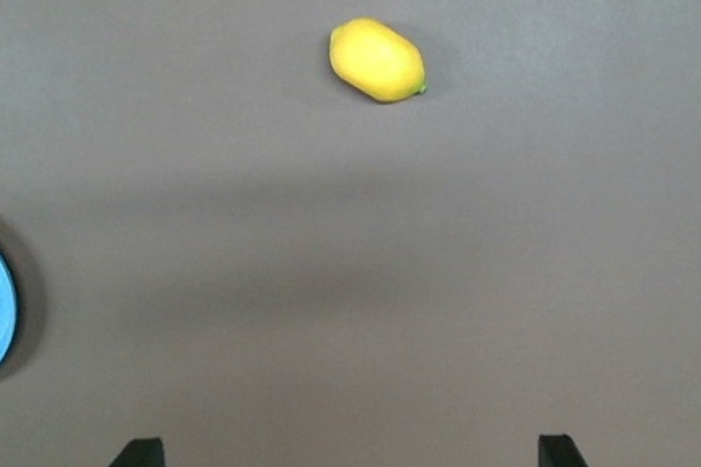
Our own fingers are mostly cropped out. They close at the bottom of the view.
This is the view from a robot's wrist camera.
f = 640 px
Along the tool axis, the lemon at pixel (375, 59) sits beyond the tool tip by 39 centimetres.
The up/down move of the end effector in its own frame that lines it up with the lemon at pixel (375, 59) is 15 centimetres up.
